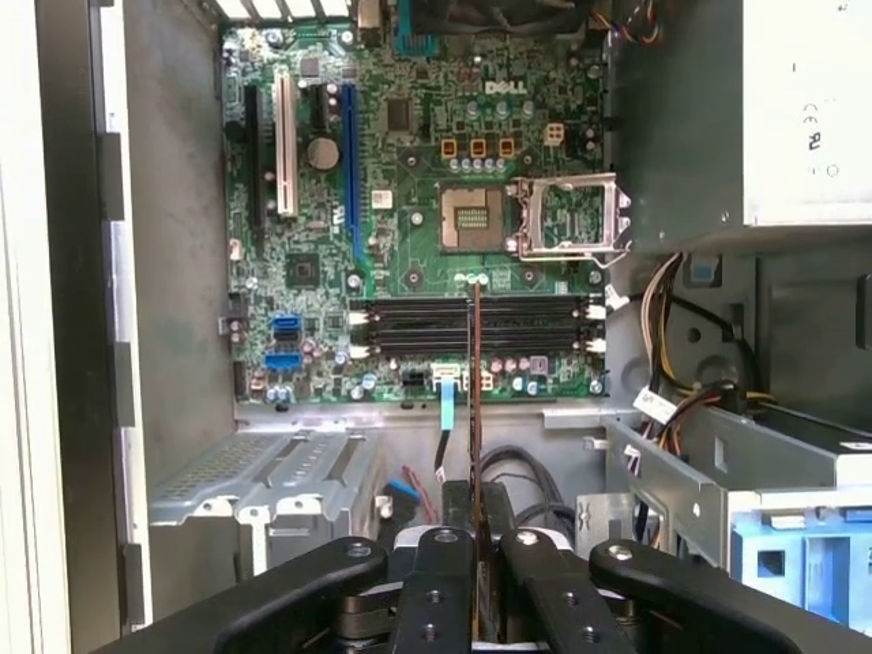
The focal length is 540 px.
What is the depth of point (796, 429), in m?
0.26
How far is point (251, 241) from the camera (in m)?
0.35
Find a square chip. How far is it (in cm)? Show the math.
Location: (473, 228)
Edge pixels: (472, 188), (472, 251)
Span in pixels = 251 − 188 = 63 px
Actual span ≈ 4.0 cm
Depth = focal length × actual span / span in pixels = 540 × 4.0 / 63 = 34.3 cm
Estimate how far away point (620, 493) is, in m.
0.32
